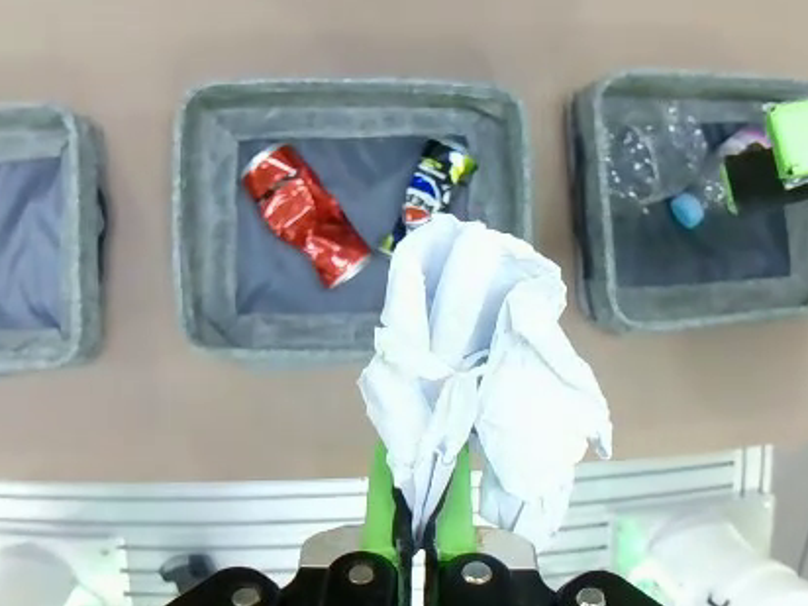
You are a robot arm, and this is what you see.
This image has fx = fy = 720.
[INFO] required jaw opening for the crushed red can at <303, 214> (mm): 57
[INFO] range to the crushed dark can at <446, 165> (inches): 23
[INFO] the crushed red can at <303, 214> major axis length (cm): 13
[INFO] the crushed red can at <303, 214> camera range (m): 0.59
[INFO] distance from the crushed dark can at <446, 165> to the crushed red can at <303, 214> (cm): 13
